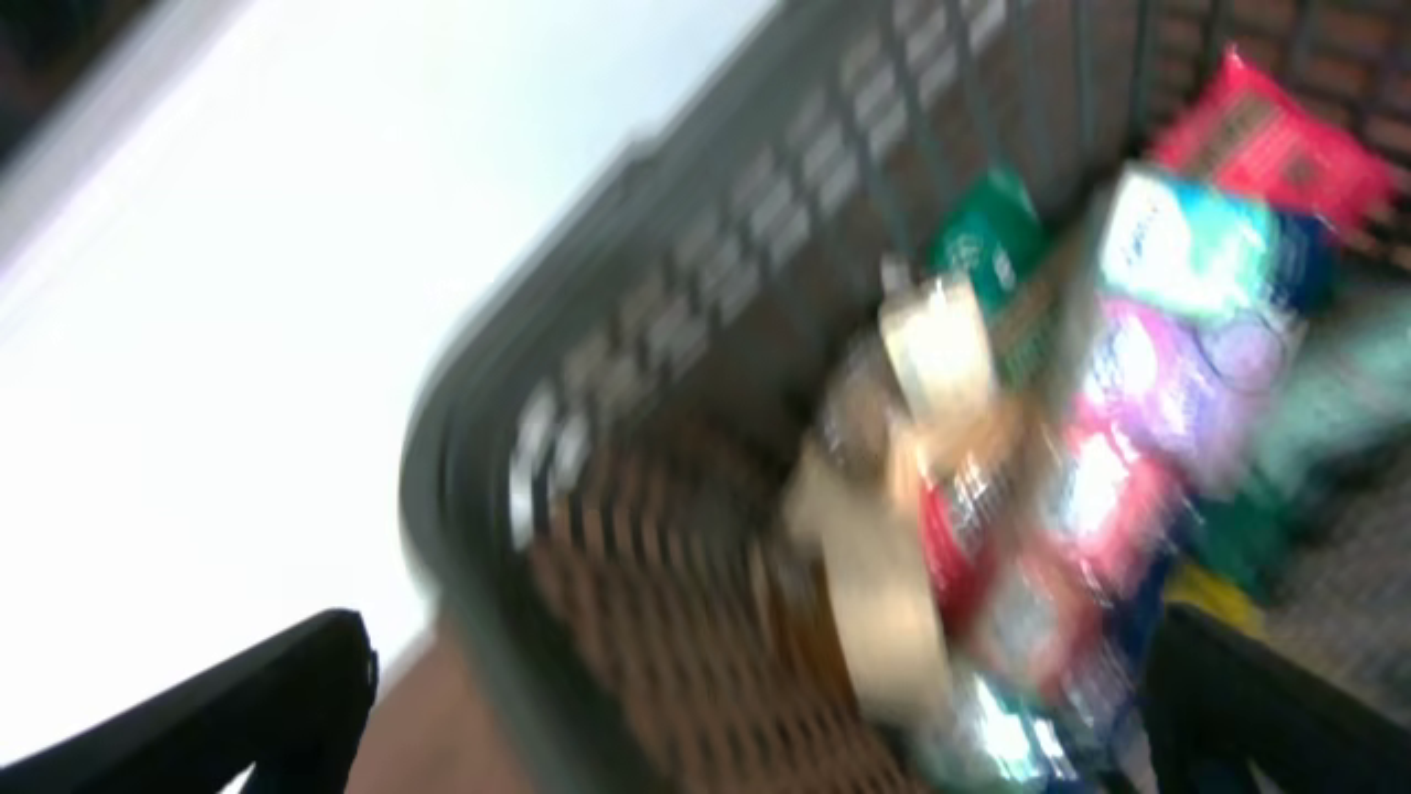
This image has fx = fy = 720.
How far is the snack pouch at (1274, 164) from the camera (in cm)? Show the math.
Real span ≈ 8.8 cm
Edges: (1195, 106), (1359, 226)
Apparent span = √((1359 − 1195)² + (226 − 106)²) = 203 px
Depth = focal length × real span ÷ apparent span = 720 × 8.8 ÷ 203 = 31.2 cm
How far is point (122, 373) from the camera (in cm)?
36.8
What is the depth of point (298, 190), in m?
0.365
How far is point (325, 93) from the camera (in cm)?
35.0
